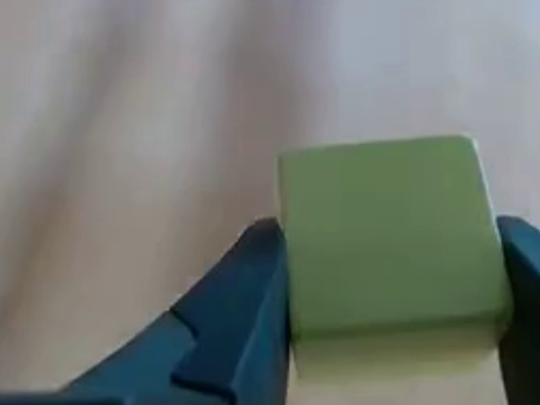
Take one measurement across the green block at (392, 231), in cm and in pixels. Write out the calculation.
True span ≈ 3.1 cm
Opposite edges: (385, 141), (403, 350)
Span in the image = √((403 − 385)² + (350 − 141)²) = 210 px
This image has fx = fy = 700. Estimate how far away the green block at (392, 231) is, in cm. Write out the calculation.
Distance from the camera = focal length × true span ÷ span in the image = 700 × 3.1 ÷ 210 = 10.3 cm
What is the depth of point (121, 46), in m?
0.246
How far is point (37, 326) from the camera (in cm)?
19.1
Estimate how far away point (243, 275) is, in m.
0.085
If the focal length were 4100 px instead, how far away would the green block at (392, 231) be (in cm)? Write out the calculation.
Distance from the camera = focal length × true span ÷ span in the image = 4100 × 3.1 ÷ 210 = 60.5 cm
